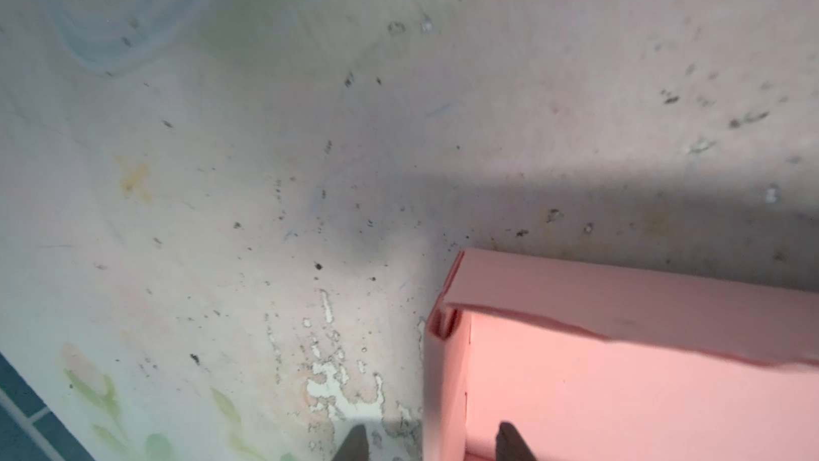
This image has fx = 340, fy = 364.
What distance lies between the pink box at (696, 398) and the tips of the gripper? Answer in a sentence.
Answer:
The pink box is located 9.2 cm from the end effector's fingertips.
